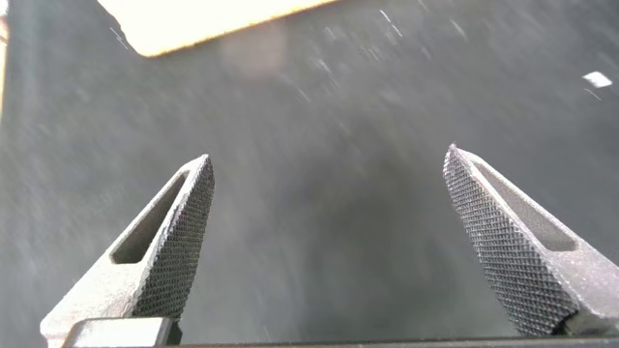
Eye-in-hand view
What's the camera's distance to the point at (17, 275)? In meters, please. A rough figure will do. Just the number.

0.30

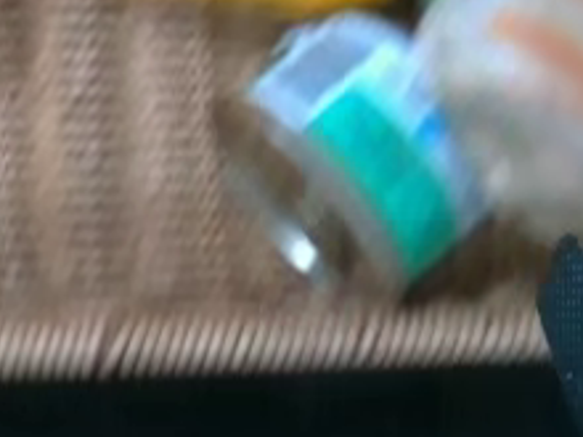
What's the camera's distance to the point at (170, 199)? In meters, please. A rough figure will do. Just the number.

0.25

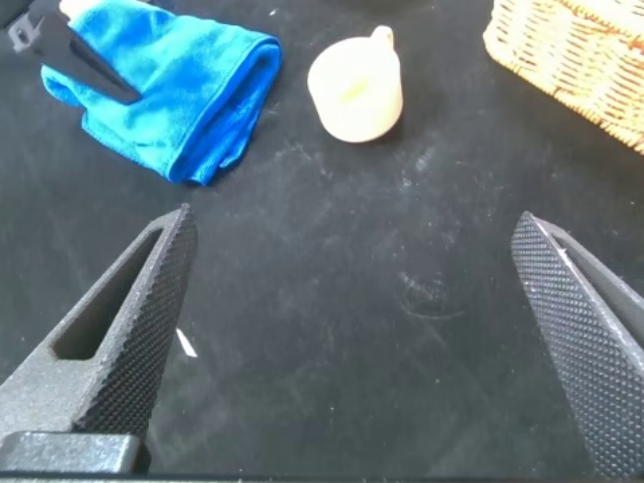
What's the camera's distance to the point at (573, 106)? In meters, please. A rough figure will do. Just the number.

0.26

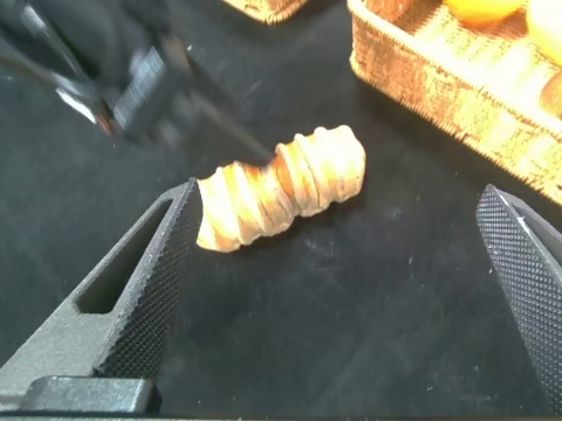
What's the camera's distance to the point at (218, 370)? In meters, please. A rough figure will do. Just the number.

0.27

